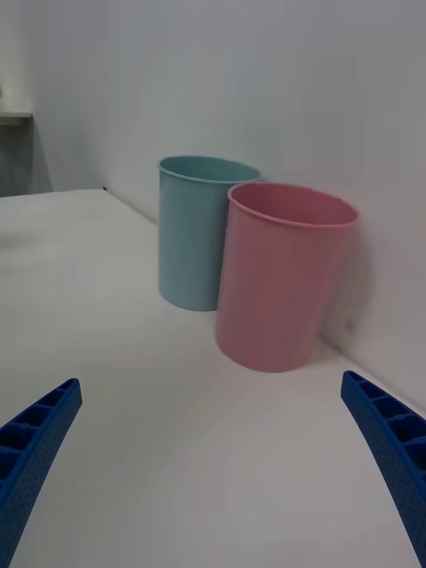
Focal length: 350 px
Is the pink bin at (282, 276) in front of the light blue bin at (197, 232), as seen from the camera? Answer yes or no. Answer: yes
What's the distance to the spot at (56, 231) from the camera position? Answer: 79.4 cm
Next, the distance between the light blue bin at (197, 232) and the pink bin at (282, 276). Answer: 16.3 cm
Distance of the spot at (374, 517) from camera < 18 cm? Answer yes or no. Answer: no
